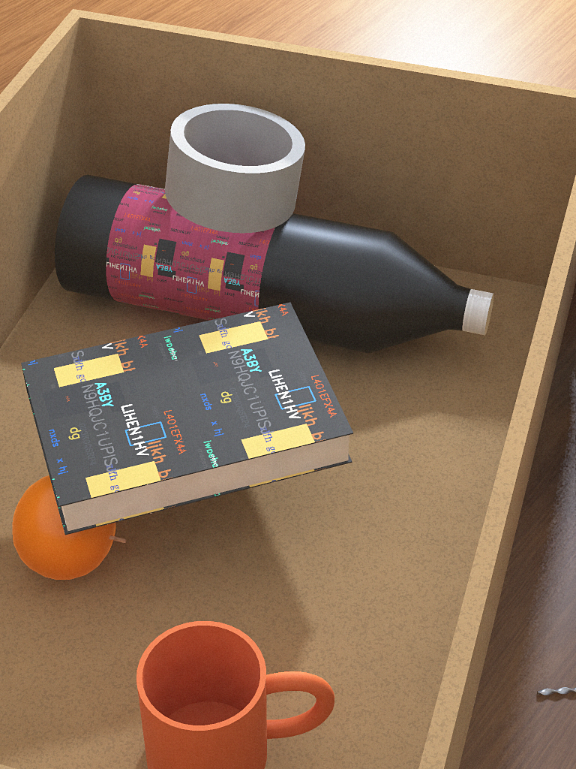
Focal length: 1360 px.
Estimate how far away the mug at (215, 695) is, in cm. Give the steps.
Physical size ≈ 10.5 cm
Edges: (138, 695), (334, 695)
Size in the image = 334 - 138 = 196 px
Distance from the camera = focal length × physical size / size in the image = 1360 × 10.5 / 196 = 72.9 cm
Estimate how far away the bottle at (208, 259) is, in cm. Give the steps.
Physical size ≈ 31.4 cm
Edges: (56, 231), (490, 313)
Size in the image = √((490 - 56)² + (313 - 231)²) = 442 px
Distance from the camera = focal length × physical size / size in the image = 1360 × 31.4 / 442 = 96.6 cm
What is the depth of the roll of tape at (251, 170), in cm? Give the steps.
Physical size ≈ 9.2 cm
Edges: (168, 159), (299, 177)
Size in the image = √((299 - 168)² + (177 - 159)²) = 132 px
Distance from the camera = focal length × physical size / size in the image = 1360 × 9.2 / 132 = 94.8 cm
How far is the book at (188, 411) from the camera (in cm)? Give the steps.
Physical size ≈ 17.7 cm
Edges: (42, 449), (326, 377)
Size in the image = √((326 - 42)² + (449 - 377)²) = 293 px
Distance from the camera = focal length × physical size / size in the image = 1360 × 17.7 / 293 = 82.2 cm
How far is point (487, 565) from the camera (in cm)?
63.9
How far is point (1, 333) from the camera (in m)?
0.99
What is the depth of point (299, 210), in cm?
106.9
